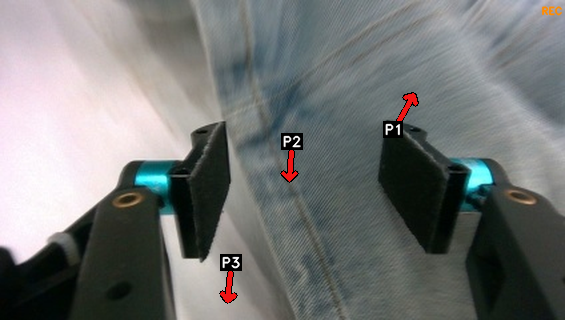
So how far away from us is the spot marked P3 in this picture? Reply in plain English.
0.116 meters or so.
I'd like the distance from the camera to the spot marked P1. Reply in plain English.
Roughly 0.138 meters from the viewpoint.
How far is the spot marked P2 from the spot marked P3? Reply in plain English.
Close to 0.055 meters.
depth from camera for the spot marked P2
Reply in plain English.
Around 0.122 meters.
